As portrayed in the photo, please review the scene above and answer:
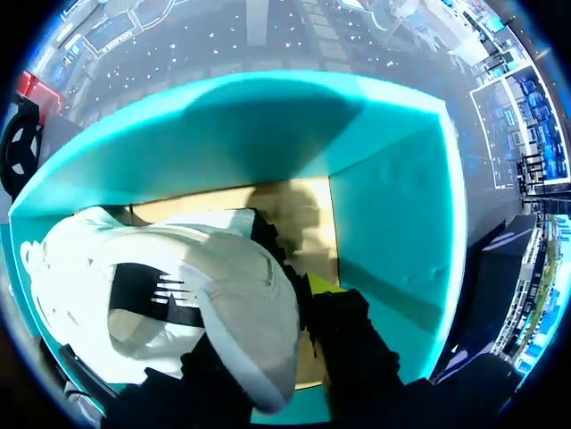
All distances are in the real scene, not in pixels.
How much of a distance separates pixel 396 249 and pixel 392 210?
0.022 meters

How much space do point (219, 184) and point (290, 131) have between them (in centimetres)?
9.3

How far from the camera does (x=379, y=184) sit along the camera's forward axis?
0.334ft

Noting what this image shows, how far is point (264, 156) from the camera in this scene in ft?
0.297

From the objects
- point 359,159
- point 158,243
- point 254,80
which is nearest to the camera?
point 254,80

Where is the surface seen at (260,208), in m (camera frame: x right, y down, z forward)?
(-0.027, 0.002, 0.171)

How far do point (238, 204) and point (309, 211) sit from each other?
6.6cm

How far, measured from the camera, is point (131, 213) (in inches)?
5.95

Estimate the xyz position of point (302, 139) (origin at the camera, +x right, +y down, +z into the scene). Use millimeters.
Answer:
(5, -27, 74)

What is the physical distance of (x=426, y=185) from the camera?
0.065 meters

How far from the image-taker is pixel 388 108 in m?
0.048

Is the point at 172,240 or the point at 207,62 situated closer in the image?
the point at 172,240

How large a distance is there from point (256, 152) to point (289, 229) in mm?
106

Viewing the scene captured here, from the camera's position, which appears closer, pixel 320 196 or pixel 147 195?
pixel 147 195

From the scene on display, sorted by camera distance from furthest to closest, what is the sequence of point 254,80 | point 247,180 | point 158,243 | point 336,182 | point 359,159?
1. point 336,182
2. point 247,180
3. point 359,159
4. point 158,243
5. point 254,80

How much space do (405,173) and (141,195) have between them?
180 millimetres

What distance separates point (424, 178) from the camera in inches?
2.58

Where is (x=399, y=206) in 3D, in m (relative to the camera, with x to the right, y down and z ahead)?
(0.057, 0.000, 0.086)

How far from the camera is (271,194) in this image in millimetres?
173

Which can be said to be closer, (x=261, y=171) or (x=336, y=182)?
(x=261, y=171)

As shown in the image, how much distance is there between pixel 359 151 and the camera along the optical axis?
0.097 m

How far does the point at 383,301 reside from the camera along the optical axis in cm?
10.5
